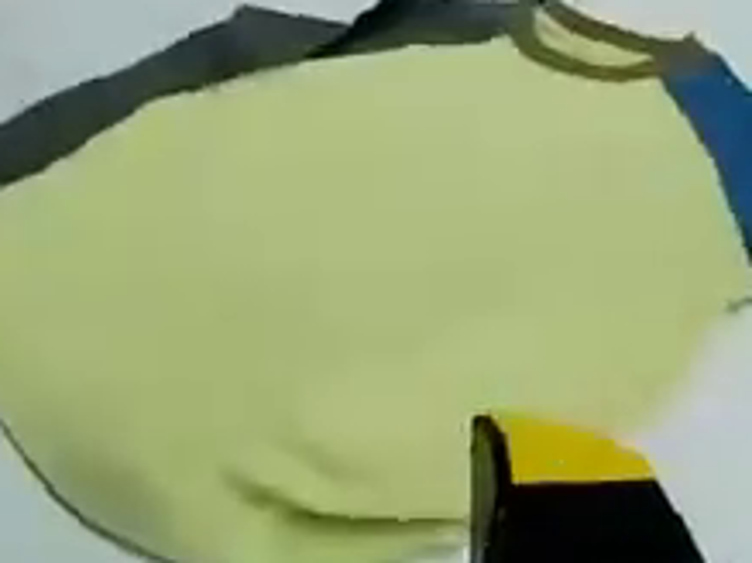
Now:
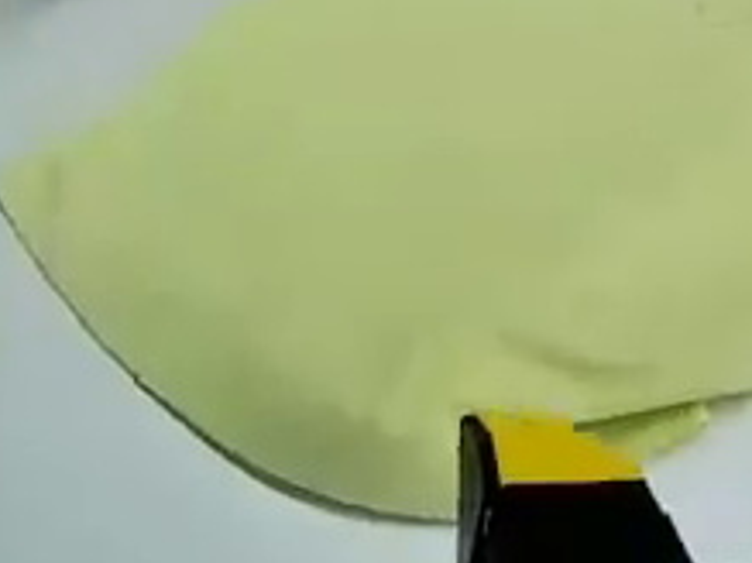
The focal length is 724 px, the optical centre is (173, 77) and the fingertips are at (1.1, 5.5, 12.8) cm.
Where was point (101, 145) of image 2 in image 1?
[17, 217]
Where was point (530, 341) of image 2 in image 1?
[303, 442]
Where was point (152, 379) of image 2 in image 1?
[5, 425]
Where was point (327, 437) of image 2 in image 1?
[135, 495]
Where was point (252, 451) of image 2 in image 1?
[73, 496]
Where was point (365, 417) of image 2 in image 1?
[167, 483]
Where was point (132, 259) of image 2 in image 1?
[12, 322]
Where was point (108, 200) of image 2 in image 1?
[6, 267]
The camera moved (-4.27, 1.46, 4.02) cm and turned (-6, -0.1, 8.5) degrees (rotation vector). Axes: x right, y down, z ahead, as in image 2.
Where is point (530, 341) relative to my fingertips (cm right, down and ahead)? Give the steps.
In image 1: (303, 442)
Lens distortion: too large to triangulate
Depth ≈ 19.7 cm
Right of the camera ≈ 11.2 cm
Down from the camera ≈ 8.3 cm
Offset = (right, down, depth) - fingertips = (11.2, 8.3, 19.7) - (1.1, 5.5, 12.8) = (10.1, 2.8, 6.9) cm
Between the fingers? no
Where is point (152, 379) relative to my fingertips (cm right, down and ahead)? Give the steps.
In image 1: (5, 425)
Lens distortion: too large to triangulate
Depth ≈ 24.2 cm
Right of the camera ≈ -0.7 cm
Down from the camera ≈ 10.8 cm
Offset = (right, down, depth) - fingertips = (-0.7, 10.8, 24.2) - (1.1, 5.5, 12.8) = (-1.8, 5.3, 11.4) cm
Between the fingers? no
